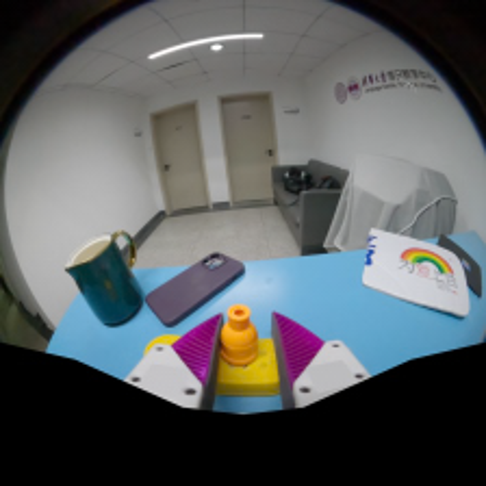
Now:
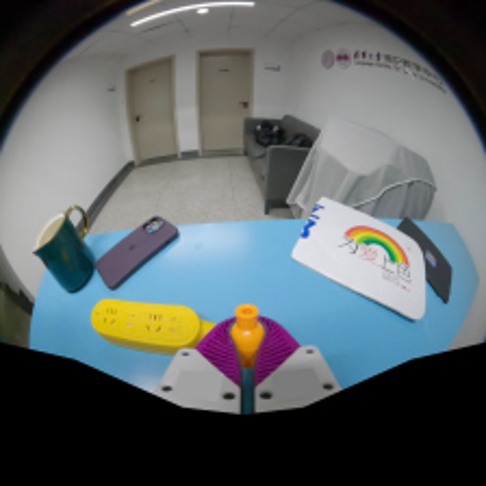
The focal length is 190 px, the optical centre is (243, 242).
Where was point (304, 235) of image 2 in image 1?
[368, 263]
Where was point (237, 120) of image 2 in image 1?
[264, 169]
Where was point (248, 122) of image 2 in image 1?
[275, 170]
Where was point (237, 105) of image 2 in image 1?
[263, 153]
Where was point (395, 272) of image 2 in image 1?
[445, 281]
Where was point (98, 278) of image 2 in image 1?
[149, 313]
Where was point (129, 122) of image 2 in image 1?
[158, 170]
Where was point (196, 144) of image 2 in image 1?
[226, 195]
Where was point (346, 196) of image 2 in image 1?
[385, 228]
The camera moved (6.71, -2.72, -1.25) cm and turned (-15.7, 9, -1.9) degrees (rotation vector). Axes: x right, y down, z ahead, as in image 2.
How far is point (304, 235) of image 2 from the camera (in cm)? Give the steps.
Match in image 1: (368, 263)
Lens distortion: too large to triangulate
Depth ≈ 33.5 cm
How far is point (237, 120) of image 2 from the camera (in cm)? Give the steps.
Match in image 1: (264, 169)
Lens distortion: too large to triangulate
Depth ≈ 278.4 cm
